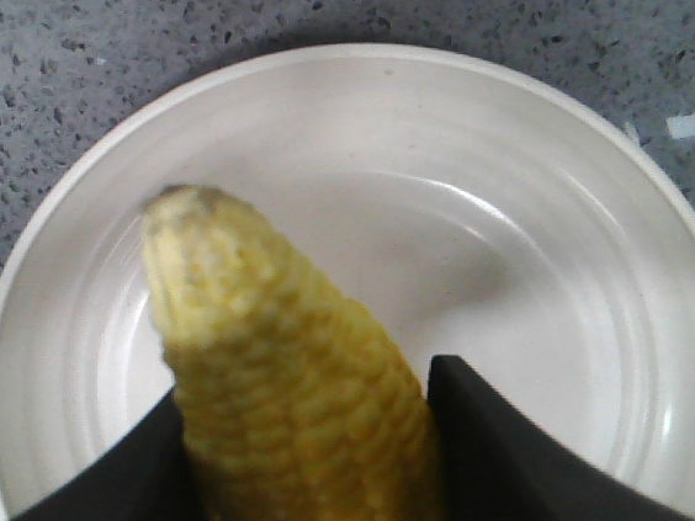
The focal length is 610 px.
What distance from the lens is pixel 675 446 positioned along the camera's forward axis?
0.569 ft

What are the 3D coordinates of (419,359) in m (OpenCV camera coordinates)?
(0.021, 0.029, 0.178)

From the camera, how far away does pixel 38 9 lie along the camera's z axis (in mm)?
161

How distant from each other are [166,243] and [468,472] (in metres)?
0.06

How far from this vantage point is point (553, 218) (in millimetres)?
165

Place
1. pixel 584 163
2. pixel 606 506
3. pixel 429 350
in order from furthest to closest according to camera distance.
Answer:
pixel 429 350, pixel 584 163, pixel 606 506

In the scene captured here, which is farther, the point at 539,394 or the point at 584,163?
the point at 539,394

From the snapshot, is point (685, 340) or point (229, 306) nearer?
point (229, 306)

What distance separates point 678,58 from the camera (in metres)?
0.17

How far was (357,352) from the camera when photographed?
9.0 cm

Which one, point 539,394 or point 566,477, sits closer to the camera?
point 566,477

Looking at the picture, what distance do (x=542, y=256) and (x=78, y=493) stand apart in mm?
132

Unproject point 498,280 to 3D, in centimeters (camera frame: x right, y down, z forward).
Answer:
(4.2, 0.5, 17.2)

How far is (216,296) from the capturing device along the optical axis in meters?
0.08

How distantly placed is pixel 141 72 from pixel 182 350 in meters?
0.11

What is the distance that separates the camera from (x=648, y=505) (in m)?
0.07

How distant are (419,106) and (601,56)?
57 mm

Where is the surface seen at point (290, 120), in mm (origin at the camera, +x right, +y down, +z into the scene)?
(-14, -35, 150)

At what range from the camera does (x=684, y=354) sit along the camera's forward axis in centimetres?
16.7

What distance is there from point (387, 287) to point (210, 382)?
9.5 cm

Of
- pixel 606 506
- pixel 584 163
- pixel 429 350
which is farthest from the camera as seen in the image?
pixel 429 350

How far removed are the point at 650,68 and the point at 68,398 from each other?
184 mm

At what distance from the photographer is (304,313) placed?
0.277 ft
